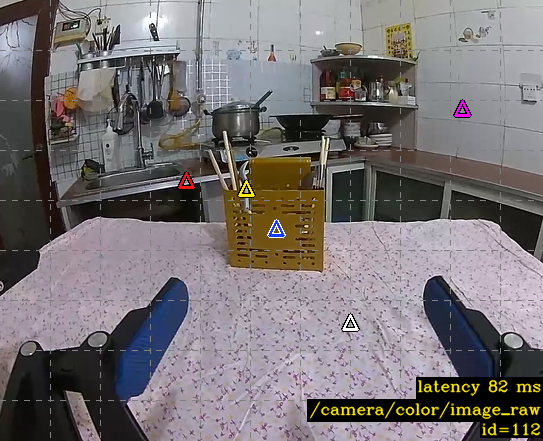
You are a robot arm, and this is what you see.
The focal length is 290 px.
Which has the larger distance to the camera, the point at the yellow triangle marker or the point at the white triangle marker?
The point at the yellow triangle marker
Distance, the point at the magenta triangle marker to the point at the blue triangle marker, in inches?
About 63.9 inches
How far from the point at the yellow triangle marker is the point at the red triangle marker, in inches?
About 29.1 inches
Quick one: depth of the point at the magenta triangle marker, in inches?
About 53.5 inches
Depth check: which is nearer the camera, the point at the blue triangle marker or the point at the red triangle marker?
The point at the blue triangle marker
